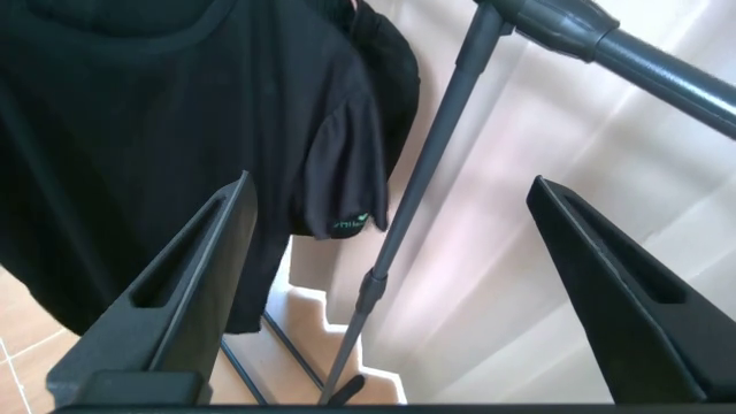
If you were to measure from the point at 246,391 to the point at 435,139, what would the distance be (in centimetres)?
104.3

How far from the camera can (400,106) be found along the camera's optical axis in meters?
0.507

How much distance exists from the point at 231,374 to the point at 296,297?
0.314 meters

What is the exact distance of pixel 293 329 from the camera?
47.73 inches

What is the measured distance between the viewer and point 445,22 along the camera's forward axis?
48.7 centimetres

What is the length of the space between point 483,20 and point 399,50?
0.831 feet

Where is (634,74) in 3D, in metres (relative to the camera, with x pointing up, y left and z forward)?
(0.069, -0.139, 0.190)

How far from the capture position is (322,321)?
125.8cm

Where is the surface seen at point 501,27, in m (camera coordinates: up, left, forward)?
(0.116, -0.087, 0.235)

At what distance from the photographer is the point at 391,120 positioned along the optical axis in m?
0.518

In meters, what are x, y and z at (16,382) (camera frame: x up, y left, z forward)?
(-0.446, 0.891, 0.924)

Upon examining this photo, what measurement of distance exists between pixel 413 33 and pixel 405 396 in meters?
1.101

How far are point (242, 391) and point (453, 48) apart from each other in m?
1.053

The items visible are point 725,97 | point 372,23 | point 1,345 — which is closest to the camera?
point 725,97

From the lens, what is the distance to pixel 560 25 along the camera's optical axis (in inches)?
7.93

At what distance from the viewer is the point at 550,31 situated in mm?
206

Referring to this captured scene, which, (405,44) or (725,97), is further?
(405,44)

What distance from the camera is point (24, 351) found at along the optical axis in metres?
0.972

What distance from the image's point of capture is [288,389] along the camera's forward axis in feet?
3.592

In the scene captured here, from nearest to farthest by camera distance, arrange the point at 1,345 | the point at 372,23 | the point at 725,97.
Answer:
1. the point at 725,97
2. the point at 372,23
3. the point at 1,345

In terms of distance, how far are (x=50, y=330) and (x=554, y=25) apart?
4.471ft
